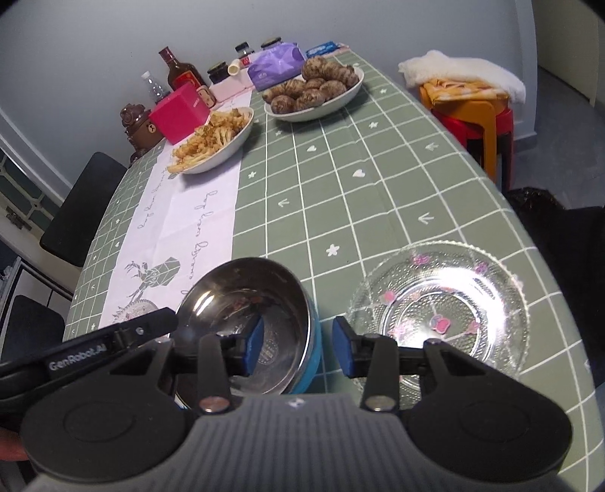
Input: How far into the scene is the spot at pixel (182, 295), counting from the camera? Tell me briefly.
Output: Looking through the camera, the spot at pixel (182, 295) is about 347mm away.
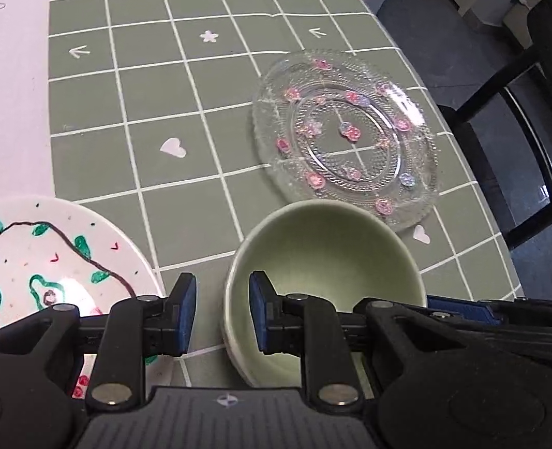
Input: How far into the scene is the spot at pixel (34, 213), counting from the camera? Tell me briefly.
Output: Looking through the camera, the spot at pixel (34, 213) is about 177mm away.
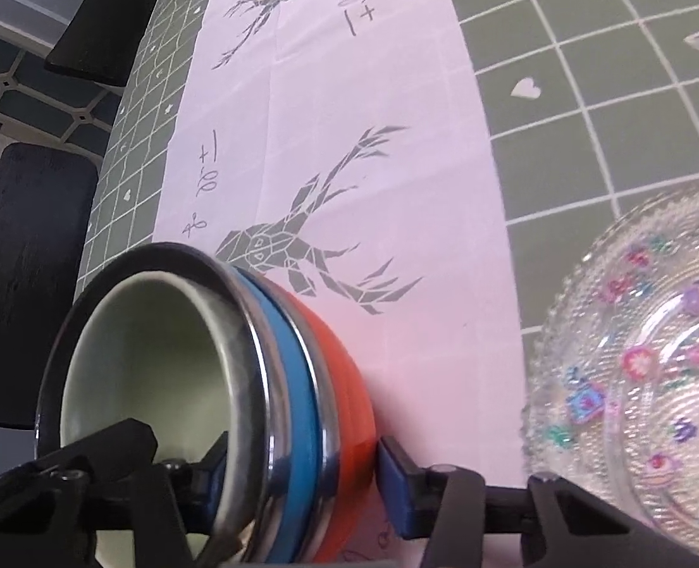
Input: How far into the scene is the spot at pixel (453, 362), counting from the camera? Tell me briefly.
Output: Looking through the camera, the spot at pixel (453, 362) is about 197mm away.
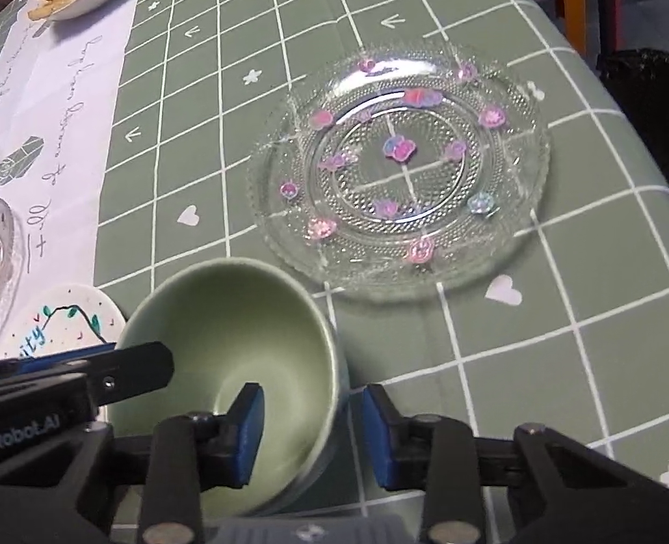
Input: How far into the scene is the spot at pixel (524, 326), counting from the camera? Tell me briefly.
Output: Looking through the camera, the spot at pixel (524, 326) is about 189mm away.
